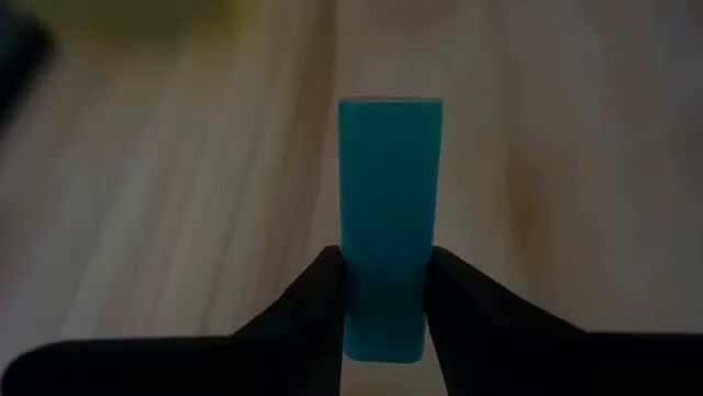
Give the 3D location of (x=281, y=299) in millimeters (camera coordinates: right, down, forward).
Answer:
(-14, 20, 71)

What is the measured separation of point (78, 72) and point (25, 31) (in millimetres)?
84

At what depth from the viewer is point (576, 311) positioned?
0.524 ft

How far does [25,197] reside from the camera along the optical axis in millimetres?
235

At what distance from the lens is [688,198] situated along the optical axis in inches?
6.80

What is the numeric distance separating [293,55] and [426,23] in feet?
0.31

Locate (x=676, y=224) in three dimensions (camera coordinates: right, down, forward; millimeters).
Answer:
(154, 11, 168)

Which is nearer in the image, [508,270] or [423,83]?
[508,270]

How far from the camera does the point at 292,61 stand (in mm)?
249

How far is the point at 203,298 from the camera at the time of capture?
188mm

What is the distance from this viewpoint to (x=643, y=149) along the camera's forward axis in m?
0.19

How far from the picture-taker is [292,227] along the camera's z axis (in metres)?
0.20

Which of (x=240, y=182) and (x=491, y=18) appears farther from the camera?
(x=491, y=18)

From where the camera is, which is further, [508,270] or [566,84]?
[566,84]

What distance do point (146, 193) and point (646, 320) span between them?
0.27 meters

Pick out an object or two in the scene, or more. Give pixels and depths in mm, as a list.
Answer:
- cyan block (391, 209): 89 mm

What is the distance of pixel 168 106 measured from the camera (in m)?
0.25
